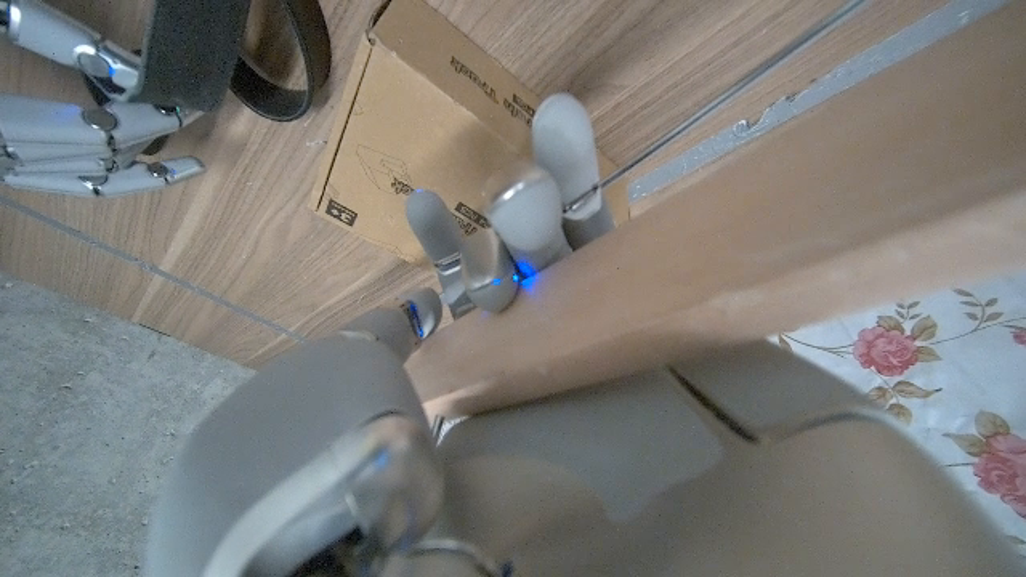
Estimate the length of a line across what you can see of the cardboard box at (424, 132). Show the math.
True size ~ 15.3 cm
Endpoints: (358, 235), (478, 49)
Size in the image = sqrt((478 - 358)**2 + (235 - 49)**2) = 221 px
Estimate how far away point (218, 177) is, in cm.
34.6
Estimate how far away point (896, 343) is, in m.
0.355
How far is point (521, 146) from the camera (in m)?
0.222
